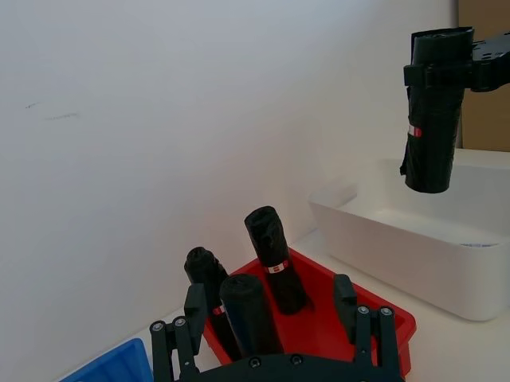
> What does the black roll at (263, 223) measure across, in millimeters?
approximately 39 mm
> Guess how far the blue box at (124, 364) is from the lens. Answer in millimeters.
approximately 389 mm
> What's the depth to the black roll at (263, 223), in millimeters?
approximately 396 mm
